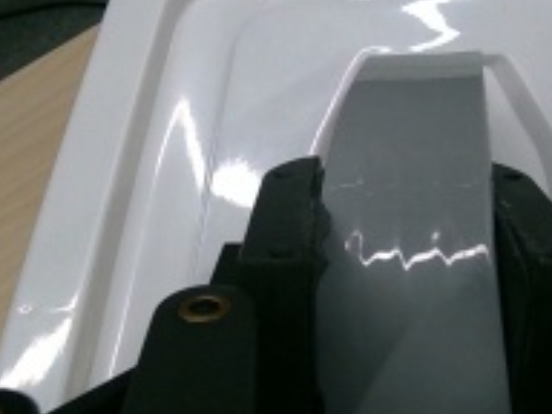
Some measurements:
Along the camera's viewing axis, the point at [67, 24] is 1465 millimetres out.
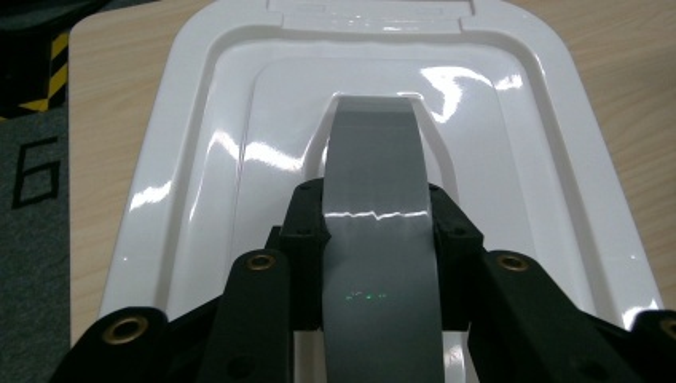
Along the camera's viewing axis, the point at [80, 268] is 191 millimetres out.
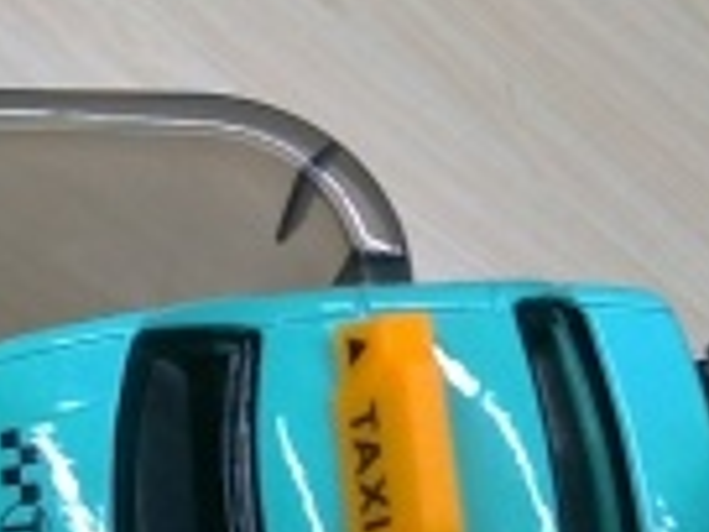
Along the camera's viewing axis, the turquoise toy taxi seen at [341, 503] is 71 millimetres out.
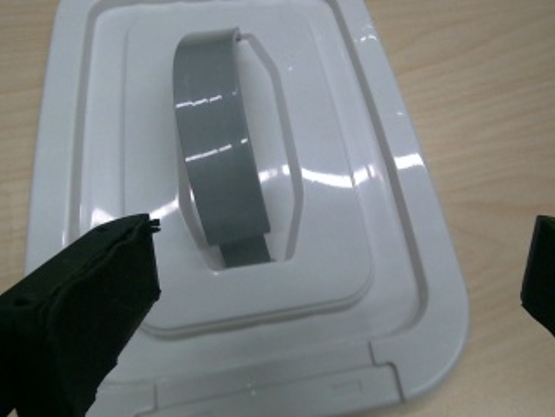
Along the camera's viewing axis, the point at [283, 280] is 148 millimetres out.
